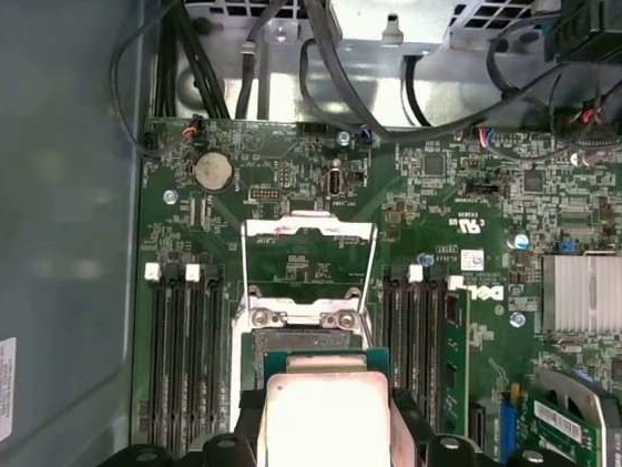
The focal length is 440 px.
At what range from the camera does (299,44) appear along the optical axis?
0.26 m

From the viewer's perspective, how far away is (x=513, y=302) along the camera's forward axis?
0.25 m

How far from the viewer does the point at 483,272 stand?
249 mm

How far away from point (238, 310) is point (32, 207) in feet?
0.40

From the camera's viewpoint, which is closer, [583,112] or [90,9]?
[90,9]

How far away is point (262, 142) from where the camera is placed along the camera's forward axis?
0.24m

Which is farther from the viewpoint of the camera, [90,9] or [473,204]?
[473,204]

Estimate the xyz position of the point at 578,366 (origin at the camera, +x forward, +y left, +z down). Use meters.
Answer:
(0.250, -0.151, 0.075)

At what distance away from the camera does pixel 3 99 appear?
0.402 feet

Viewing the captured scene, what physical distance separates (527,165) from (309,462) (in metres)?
0.20

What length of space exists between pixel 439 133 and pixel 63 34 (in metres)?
0.18

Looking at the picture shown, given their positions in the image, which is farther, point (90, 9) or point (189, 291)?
point (189, 291)

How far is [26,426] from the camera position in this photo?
0.463 ft

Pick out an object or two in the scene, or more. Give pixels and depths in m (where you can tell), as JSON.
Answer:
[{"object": "socket", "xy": [303, 346]}, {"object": "cpu", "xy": [327, 432], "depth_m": 0.149}]

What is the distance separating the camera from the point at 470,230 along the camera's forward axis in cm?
24.9

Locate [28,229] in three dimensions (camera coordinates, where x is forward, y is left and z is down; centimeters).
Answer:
(13.9, 9.1, -0.1)

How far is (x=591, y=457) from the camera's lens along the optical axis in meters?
0.18

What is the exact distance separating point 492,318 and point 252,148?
165 millimetres
